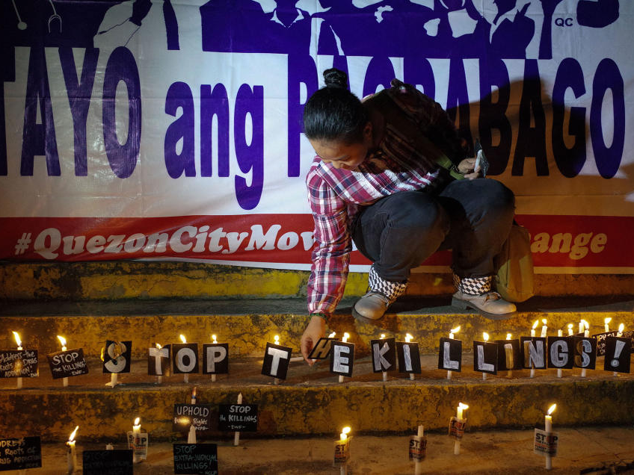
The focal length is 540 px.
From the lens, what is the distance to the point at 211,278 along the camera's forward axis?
3742 millimetres

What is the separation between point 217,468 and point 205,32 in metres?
2.74

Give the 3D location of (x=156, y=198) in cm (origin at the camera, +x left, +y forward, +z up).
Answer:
(109, 367, 27)

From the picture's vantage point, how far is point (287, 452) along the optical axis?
2593 millimetres

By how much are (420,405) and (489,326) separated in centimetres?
78

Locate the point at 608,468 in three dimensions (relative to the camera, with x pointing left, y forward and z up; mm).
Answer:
(-1274, 2413, -1014)

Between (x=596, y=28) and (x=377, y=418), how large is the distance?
3.11m

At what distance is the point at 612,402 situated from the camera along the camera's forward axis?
112 inches

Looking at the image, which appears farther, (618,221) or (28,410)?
(618,221)

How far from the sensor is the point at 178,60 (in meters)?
3.64

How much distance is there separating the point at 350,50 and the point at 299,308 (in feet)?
5.87

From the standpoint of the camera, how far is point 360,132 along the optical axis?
2.61 m

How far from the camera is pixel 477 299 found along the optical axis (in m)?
3.26

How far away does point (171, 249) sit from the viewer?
12.1 ft

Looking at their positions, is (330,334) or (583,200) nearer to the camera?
(330,334)

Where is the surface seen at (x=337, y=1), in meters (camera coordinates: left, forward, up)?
(-0.14, 3.72, 1.62)

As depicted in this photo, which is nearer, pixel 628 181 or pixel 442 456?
pixel 442 456

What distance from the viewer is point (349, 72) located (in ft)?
12.3

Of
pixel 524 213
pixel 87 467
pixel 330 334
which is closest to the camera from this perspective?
pixel 87 467

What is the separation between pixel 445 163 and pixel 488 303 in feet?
2.82

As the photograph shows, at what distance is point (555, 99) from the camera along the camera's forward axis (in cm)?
384

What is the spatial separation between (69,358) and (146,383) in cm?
40

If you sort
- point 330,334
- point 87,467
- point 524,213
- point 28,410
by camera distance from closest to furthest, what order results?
point 87,467
point 28,410
point 330,334
point 524,213
